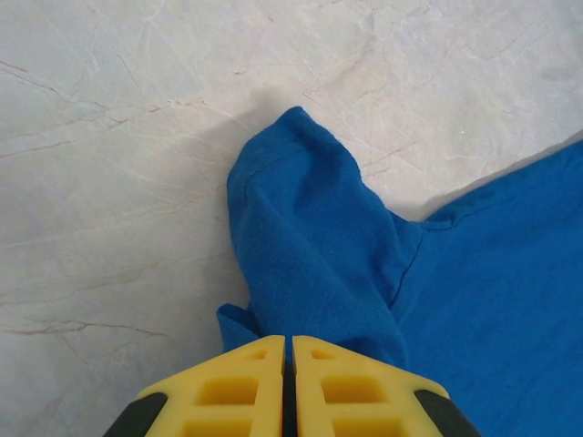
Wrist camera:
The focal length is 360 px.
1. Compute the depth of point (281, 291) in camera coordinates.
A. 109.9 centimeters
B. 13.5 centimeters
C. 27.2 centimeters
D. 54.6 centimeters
B. 13.5 centimeters
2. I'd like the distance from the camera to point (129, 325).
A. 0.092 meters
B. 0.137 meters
B. 0.137 meters
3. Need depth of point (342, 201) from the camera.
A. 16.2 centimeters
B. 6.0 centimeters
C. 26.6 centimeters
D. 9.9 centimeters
A. 16.2 centimeters
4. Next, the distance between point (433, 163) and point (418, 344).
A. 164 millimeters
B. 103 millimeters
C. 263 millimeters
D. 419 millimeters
B. 103 millimeters
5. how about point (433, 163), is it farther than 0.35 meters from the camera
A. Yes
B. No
B. No
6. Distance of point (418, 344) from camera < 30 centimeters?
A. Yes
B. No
A. Yes
